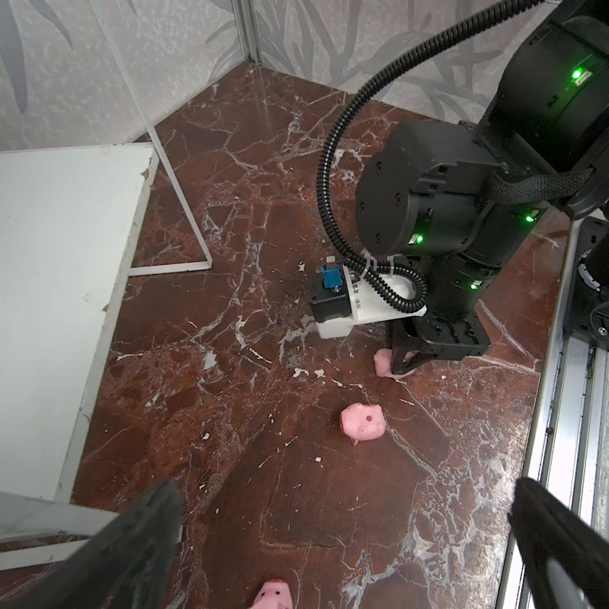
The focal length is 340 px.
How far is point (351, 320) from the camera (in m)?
0.277
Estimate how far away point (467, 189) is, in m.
0.189
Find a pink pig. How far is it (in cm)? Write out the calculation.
Pixel: (363, 419)
Edge pixels: (341, 428), (383, 415)
Size in pixels = √((383 - 341)² + (428 - 415)²) = 44 px
True size ≈ 4.2 cm
Depth = focal length · true size / size in pixels = 340 · 4.2 / 44 = 32.5 cm
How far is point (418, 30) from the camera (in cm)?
62.5
